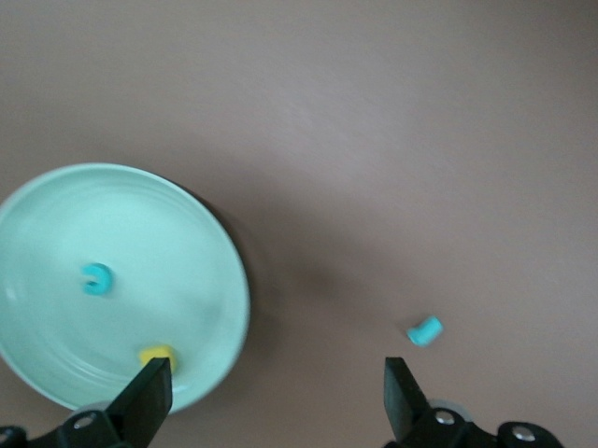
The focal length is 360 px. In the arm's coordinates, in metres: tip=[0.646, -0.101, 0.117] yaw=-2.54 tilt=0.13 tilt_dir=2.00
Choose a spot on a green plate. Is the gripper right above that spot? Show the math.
Green plate: at (220, 247)
Going straight down, the gripper lands at: (292, 274)
Gap right in the picture ≈ -0.051 m
Gap up in the picture ≈ 0.026 m
Picture right, in the arm's axes = (cos(yaw), sin(yaw)) = (cos(-2.54), sin(-2.54)) = (-0.824, -0.566)
Picture up, in the arm's axes = (-sin(yaw), cos(yaw)) = (0.566, -0.824)
Move = gap right × picture right + gap up × picture up = -0.051 × (-0.824, -0.566) + 0.026 × (0.566, -0.824) = (0.057, 0.007) m
Target = tip + move = (0.646, -0.101) + (0.057, 0.007) = (0.703, -0.094) m
Distance to move = √(0.057² + 0.007²) = 0.057 m
Lined up (within 0.02 m)? 0.057 ≥ 0.02, so no
